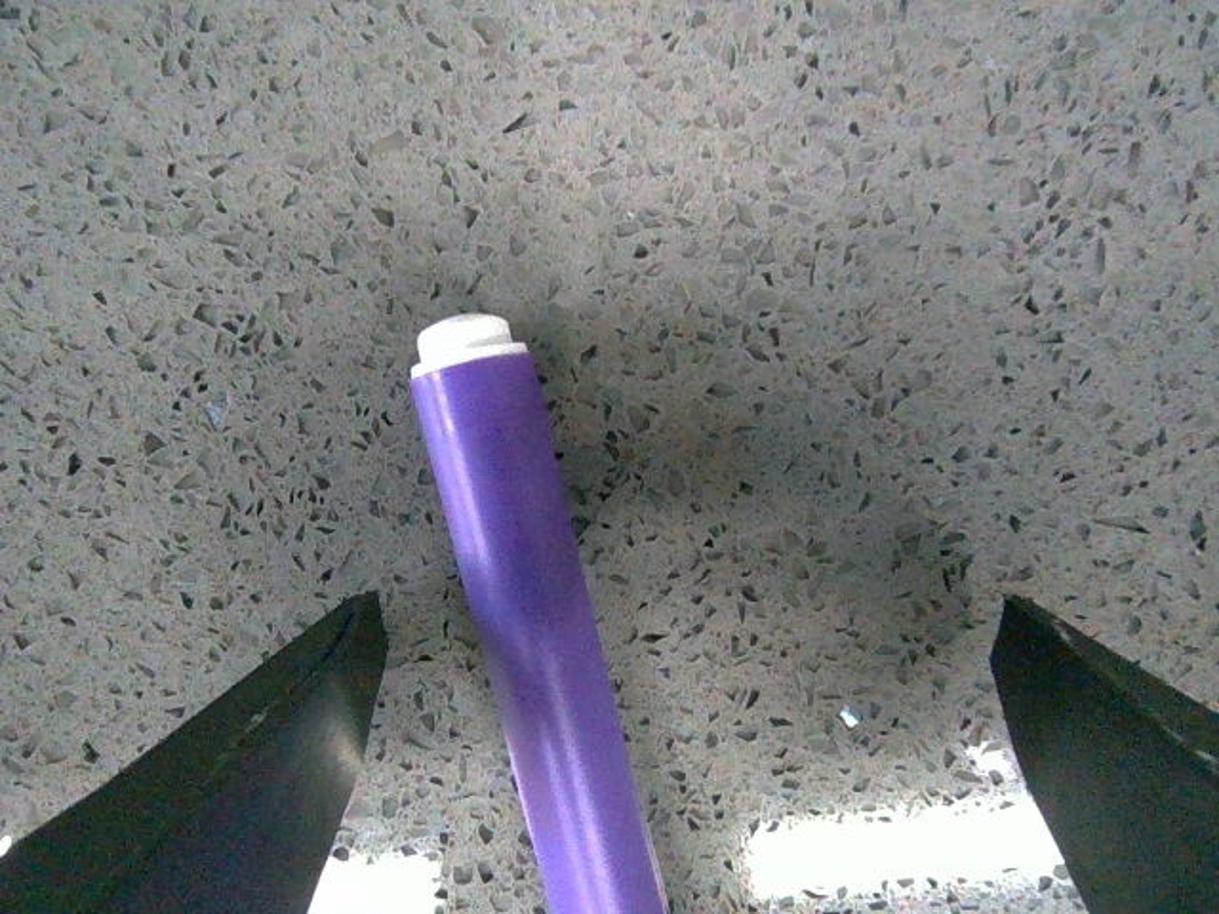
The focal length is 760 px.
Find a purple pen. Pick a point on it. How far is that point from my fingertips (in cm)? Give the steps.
Where the fingertips would meet: pixel (676, 628), depth ≈ 10.2 cm
Purple pen: pixel (477, 389), depth ≈ 9.0 cm
Forward = object depth - fingertip depth = 9.0 - 10.2 = -1.2 cm
Right of the fingertips ≈ -2.5 cm
Down from the fingertips ≈ -3.1 cm
Straight-line distance = √(forward² + right² + down²) = √((-1.2)² + (-2.5)² + (-3.1)²) = 4.2 cm
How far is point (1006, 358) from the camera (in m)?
0.107
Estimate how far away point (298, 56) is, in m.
0.104
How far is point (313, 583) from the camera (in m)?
0.105
